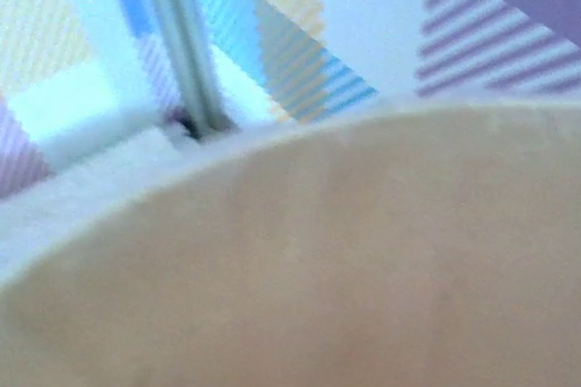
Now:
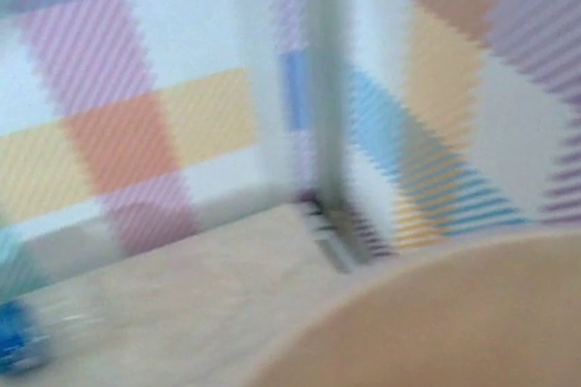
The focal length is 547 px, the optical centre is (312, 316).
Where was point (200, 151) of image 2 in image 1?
[25, 74]
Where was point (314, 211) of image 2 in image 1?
[186, 133]
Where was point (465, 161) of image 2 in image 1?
[325, 47]
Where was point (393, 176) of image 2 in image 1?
[261, 79]
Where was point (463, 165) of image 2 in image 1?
[325, 52]
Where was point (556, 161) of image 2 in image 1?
[423, 29]
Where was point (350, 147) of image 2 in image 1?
[210, 49]
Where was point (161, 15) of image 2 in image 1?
out of view
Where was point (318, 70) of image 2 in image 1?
out of view
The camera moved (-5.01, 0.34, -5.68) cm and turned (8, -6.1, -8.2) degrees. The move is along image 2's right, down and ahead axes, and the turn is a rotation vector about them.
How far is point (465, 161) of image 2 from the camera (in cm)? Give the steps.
Same point in image 1: (325, 47)
Lens distortion: small
Without the rotation = (325, 47) rotated by (-8, 6.1, 8.2) degrees = (413, 142)
Disparity in x = 413 − 465 = -52 px
Pixels from centre = 413 − 312 = 101 px
Depth = (focal length × move right − pixels from centre × move ahead) / disparity = (547 × (-5.01) − 101 × (-5.68)) / (-52) = (-2740.47 − (-573.68)) / (-52) = -2166.79 / (-52) = 41.7 cm
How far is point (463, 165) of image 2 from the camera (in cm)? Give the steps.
Same point in image 1: (325, 52)
Lens distortion: small
Without the rotation = (325, 52) rotated by (-8, 6.1, 8.2) degrees = (412, 147)
Disparity in x = 412 − 463 = -51 px
Pixels from centre = 412 − 312 = 100 px
Depth = (focal length × move right − pixels from centre × move ahead) / disparity = (547 × (-5.01) − 100 × (-5.68)) / (-51) = (-2740.47 − (-568)) / (-51) = -2172.47 / (-51) = 42.6 cm
